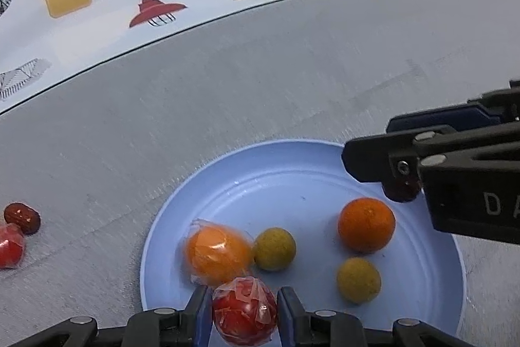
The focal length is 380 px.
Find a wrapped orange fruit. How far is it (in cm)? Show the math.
Pixel: (215, 252)
Edges: (184, 247), (251, 264)
Span in pixels = √((251 - 184)² + (264 - 247)²) = 69 px
Real span ≈ 4.2 cm
Distance from the camera = focal length · real span / span in pixels = 380 · 4.2 / 69 = 23.1 cm
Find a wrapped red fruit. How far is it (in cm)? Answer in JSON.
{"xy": [245, 314], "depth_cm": 13.6}
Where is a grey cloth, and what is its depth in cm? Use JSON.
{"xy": [206, 106], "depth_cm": 34.5}
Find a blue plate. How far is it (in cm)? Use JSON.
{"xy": [438, 312], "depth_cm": 21.4}
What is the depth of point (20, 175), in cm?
30.3
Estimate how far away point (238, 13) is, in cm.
45.1
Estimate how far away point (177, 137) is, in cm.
32.3
